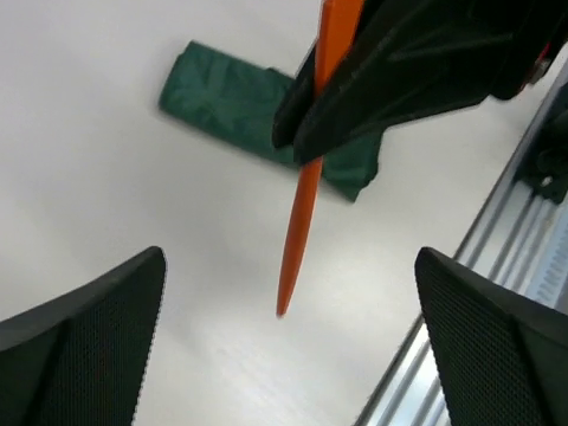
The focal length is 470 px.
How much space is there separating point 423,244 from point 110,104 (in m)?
0.370

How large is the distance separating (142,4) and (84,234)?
0.278 metres

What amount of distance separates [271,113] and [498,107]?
12.78 inches

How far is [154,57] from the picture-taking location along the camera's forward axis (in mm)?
514

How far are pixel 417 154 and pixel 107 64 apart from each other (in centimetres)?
36.7

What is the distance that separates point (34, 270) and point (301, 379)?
0.262 m

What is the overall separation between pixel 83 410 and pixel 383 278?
429 mm

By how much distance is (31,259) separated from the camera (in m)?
0.421

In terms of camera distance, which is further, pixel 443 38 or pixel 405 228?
pixel 405 228

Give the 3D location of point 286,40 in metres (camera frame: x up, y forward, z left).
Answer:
(0.211, 0.565, -0.004)

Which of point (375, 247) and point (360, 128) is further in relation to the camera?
point (375, 247)

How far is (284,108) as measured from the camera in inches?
5.15

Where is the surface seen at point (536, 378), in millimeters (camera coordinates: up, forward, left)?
(-28, 77, -43)

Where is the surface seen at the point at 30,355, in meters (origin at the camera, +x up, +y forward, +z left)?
(-0.023, 0.076, 0.041)

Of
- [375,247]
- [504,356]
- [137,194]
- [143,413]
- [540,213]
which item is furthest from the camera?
[540,213]

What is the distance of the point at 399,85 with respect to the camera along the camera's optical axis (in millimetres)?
146

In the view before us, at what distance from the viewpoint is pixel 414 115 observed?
15.6cm

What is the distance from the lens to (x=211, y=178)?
0.485m

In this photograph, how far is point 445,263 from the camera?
129mm

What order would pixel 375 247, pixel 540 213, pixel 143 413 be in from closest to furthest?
1. pixel 143 413
2. pixel 375 247
3. pixel 540 213

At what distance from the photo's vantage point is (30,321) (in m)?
0.090

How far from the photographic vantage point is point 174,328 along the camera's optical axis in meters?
0.432

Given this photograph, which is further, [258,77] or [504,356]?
[258,77]
